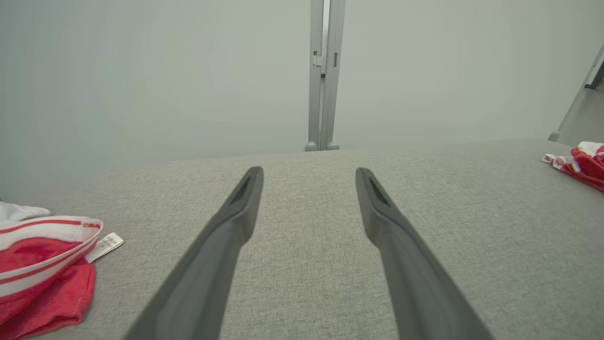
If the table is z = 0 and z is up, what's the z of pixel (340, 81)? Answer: Pixel (340, 81) is 6.0 centimeters above the table.
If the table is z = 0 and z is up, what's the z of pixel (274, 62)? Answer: Pixel (274, 62) is 10.9 centimeters above the table.
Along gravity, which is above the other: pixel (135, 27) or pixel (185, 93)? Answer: Of pixel (135, 27) and pixel (185, 93), pixel (135, 27) is higher.
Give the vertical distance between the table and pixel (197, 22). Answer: Pixel (197, 22) is 19.9 centimeters above the table.
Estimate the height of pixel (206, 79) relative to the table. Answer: Measured up from the table, pixel (206, 79) is at 7.3 centimeters.
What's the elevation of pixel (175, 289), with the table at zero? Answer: Relative to the table, the height of pixel (175, 289) is 13.3 centimeters.
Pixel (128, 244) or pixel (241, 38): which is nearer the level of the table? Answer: The one that's lower is pixel (128, 244).
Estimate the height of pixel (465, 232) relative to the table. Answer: Pixel (465, 232) is 0.0 centimeters above the table.
